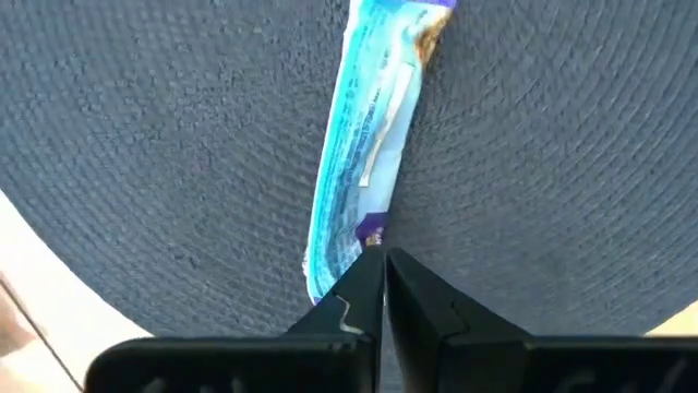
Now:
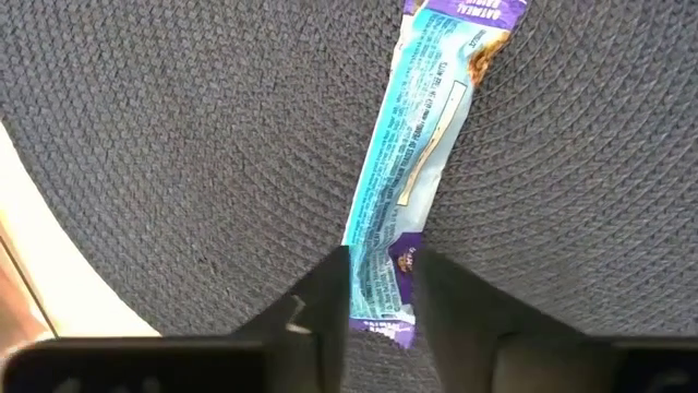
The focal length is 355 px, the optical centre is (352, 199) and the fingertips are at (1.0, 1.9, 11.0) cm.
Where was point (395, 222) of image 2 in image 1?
[357, 204]
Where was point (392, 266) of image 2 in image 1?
[359, 247]
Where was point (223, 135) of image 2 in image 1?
[187, 133]
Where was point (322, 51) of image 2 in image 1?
[276, 43]
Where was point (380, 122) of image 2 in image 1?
[334, 108]
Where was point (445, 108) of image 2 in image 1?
[394, 90]
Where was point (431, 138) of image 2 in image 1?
[384, 119]
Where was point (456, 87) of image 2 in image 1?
[403, 68]
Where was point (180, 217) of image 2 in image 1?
[154, 217]
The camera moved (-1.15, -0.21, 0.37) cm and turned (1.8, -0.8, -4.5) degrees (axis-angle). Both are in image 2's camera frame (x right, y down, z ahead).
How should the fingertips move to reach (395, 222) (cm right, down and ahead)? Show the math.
In image 1: (357, 204)
Lens distortion: small
Without the rotation = (357, 204) rotated by (-1.8, 0.8, 4.5) degrees = (361, 216)
Disparity in x = 361 - 395 = -34 px
Pixels from centre = 361 - 352 = 9 px
Depth = (focal length * move right - pixels from centre * move ahead) / disparity = (355 * (-1.15) - 9 * 0.37) / (-34) = (-408.25 - 3.33) / (-34) = -411.58 / (-34) = 12.1 cm
Right of the camera = (x - centre x) * depth / focal length = (395 - 352) * 12.1 / 355 = 1.5 cm
Down from the camera = (y - centre y) * depth / focal length = (222 - 199) * 12.1 / 355 = 0.8 cm
From the fingertips = (right, down, depth) - fingertips = (1.5, 0.8, 12.1) - (1.0, 1.9, 11.0) = (0.5, -1.1, 1.1) cm
Between the fingers? maybe
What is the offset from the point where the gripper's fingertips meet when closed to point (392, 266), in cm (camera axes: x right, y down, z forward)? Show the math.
In image 1: (359, 247)
Lens distortion: small
Without the rotation = (359, 247) rotated by (-1.8, 0.8, 4.5) degrees = (360, 259)
Disparity in x = 360 - 392 = -32 px
Pixels from centre = 360 - 352 = 8 px
Depth = (focal length * move right - pixels from centre * move ahead) / disparity = (355 * (-1.15) - 8 * 0.37) / (-32) = (-408.25 - 2.96) / (-32) = -411.21 / (-32) = 12.9 cm
Right of the camera = (x - centre x) * depth / focal length = (392 - 352) * 12.9 / 355 = 1.5 cm
Down from the camera = (y - centre y) * depth / focal length = (266 - 199) * 12.9 / 355 = 2.4 cm
From the fingertips = (right, down, depth) - fingertips = (1.5, 2.4, 12.9) - (1.0, 1.9, 11.0) = (0.5, 0.5, 1.9) cm
Between the fingers? no
